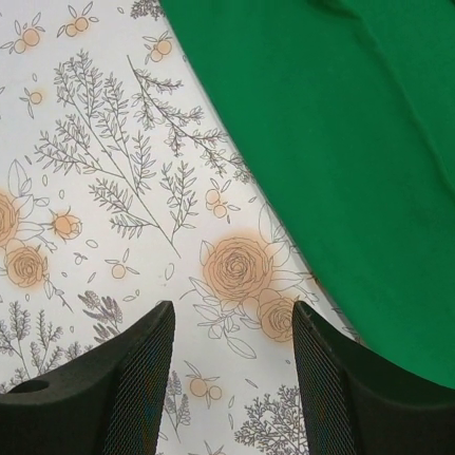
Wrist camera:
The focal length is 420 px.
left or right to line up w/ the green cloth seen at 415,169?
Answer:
right
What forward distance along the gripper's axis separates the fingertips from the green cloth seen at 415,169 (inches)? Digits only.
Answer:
4.6
